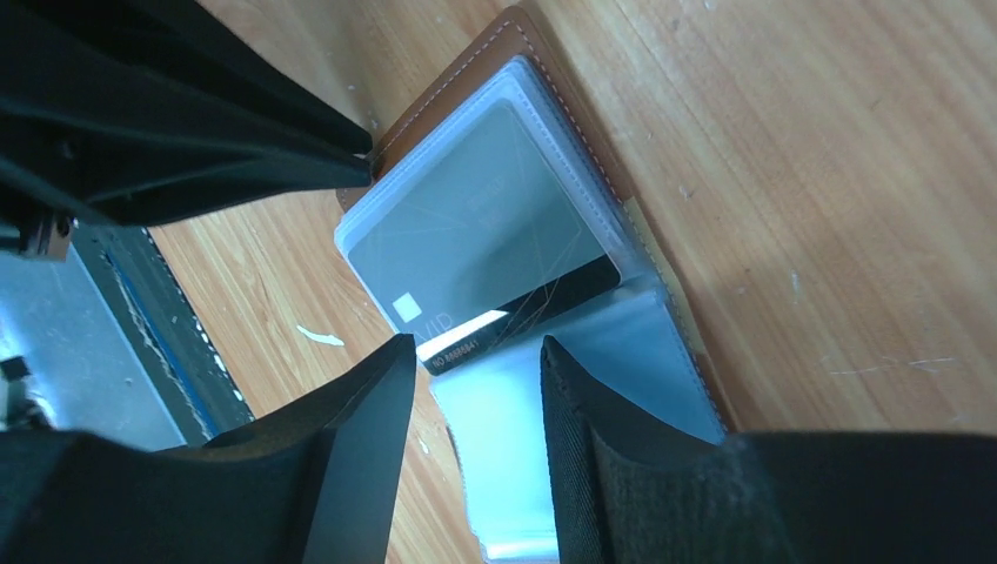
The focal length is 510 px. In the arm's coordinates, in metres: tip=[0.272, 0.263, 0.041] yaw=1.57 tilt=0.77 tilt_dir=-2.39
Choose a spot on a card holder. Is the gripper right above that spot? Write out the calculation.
Card holder: at (500, 259)
Spot straight below the gripper: (488, 336)
Offset right in the picture ~ 0.005 m
Offset up in the picture ~ 0.026 m
Picture right, in the arm's axes = (cos(yaw), sin(yaw)) = (cos(1.57), sin(1.57)) = (0.001, 1.000)
Picture up, in the arm's axes = (-sin(yaw), cos(yaw)) = (-1.000, 0.001)
Move = offset right * picture right + offset up * picture up = 0.005 * (0.001, 1.000) + 0.026 * (-1.000, 0.001) = (-0.026, 0.005) m
Goal = tip + move = (0.272, 0.263) + (-0.026, 0.005) = (0.246, 0.268) m
Length of the move = sqrt((-0.026)**2 + 0.005**2) = 0.026 m
Lined up (within 0.02 m)? 0.026 >= 0.02, so no
